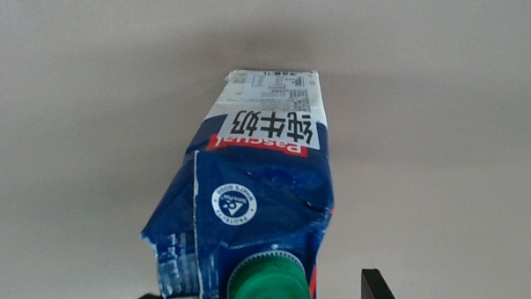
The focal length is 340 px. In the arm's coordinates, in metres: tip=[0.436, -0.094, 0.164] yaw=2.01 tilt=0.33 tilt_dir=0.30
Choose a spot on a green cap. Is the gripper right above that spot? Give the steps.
Green cap: pixel (269, 288)
Spot straight below the gripper: (261, 275)
Offset right in the picture ≈ 0.008 m
Offset up in the picture ≈ 0.028 m (as if seen from straight overhead; perspective puts the point's pixel below the landing spot)
Picture right, in the arm's axes = (cos(yaw), sin(yaw)) = (cos(2.01), sin(2.01)) = (-0.425, 0.905)
Picture up, in the arm's axes = (-sin(yaw), cos(yaw)) = (-0.905, -0.425)
Move = offset right * picture right + offset up * picture up = 0.008 * (-0.425, 0.905) + 0.028 * (-0.905, -0.425) = (-0.029, -0.005) m
Target = tip + move = (0.436, -0.094) + (-0.029, -0.005) = (0.407, -0.099) m
Distance to move = sqrt((-0.029)^2 + (-0.005)^2) = 0.029 m
Lined up (within 0.02 m)? 0.029 >= 0.02, so no
